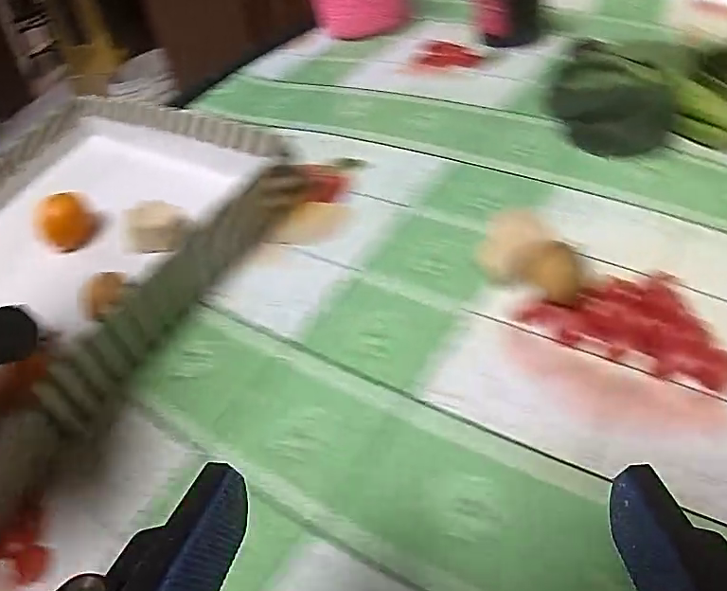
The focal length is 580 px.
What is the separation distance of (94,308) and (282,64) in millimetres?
299

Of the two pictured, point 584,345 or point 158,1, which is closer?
point 584,345

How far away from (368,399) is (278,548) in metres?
0.065

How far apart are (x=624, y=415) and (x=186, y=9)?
164.4 centimetres

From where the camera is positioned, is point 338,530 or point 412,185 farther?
point 412,185

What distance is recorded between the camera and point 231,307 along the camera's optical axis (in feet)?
0.873

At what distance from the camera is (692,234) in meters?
0.238

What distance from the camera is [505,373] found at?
209 millimetres

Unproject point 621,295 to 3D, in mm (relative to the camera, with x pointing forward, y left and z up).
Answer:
(223, -105, 1)

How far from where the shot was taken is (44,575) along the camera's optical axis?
182 millimetres

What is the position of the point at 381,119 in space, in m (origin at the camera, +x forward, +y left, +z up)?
(0.360, -0.010, 0.112)

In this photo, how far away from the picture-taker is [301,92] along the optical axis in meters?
0.418

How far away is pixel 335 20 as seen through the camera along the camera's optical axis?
0.469 m

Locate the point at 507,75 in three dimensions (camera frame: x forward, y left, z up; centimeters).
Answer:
(37.8, -9.8, 15.5)

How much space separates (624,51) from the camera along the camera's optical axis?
0.314 m

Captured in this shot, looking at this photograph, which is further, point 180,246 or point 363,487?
point 180,246

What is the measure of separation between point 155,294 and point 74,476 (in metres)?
0.086

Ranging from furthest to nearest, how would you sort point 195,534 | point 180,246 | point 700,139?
point 700,139, point 180,246, point 195,534

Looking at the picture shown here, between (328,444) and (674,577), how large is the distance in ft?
0.476

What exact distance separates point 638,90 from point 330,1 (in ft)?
0.939

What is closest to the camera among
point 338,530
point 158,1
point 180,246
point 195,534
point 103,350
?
point 195,534

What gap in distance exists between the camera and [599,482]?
0.171m

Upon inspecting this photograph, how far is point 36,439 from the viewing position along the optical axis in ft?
0.674
